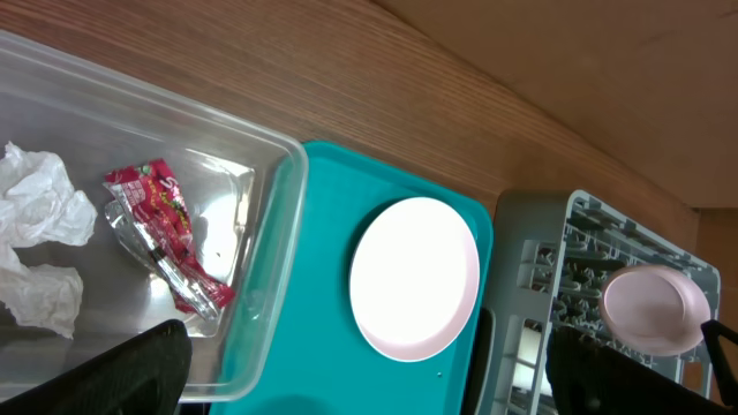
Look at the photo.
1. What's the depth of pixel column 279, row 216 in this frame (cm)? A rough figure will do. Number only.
31
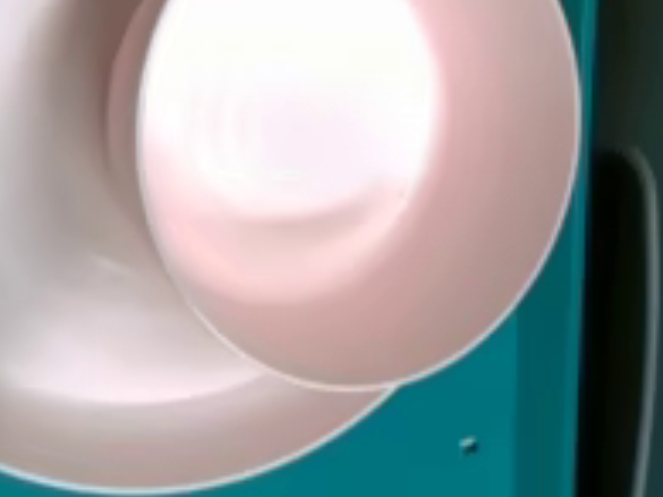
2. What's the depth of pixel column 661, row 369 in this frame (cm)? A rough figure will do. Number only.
33
